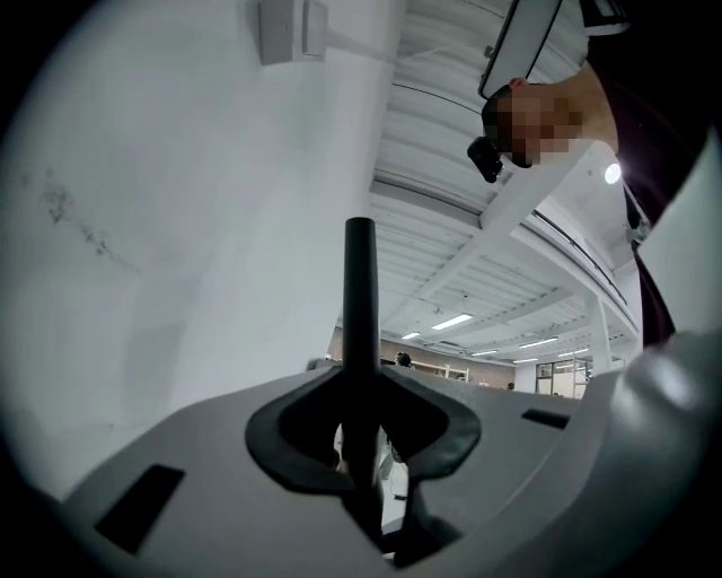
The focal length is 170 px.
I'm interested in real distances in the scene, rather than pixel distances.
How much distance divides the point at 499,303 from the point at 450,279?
131.1 centimetres

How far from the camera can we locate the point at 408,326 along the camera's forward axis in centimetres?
460.1

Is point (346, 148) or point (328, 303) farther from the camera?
point (328, 303)

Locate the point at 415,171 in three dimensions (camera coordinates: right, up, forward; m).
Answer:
(0.491, 1.037, 1.302)

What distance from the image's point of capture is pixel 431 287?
262.1cm

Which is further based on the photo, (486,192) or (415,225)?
(415,225)

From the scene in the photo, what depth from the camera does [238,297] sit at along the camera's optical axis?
0.228 metres

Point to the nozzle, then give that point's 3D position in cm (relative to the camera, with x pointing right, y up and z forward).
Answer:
(359,329), at (-0.1, -2.4, 9.6)

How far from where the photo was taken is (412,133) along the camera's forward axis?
1026 millimetres

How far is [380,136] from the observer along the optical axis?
3.555 ft

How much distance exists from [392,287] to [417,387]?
3.278 metres

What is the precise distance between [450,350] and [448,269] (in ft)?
14.979

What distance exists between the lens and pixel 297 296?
0.498 metres

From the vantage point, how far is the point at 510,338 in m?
3.963

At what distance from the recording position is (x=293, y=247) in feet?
1.257

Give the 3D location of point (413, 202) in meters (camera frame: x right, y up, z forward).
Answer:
(0.488, 0.782, 1.435)

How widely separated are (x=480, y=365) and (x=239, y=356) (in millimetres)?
7515

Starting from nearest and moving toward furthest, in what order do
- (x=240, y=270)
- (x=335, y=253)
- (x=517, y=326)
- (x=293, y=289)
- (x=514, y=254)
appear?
(x=240, y=270) → (x=293, y=289) → (x=335, y=253) → (x=514, y=254) → (x=517, y=326)
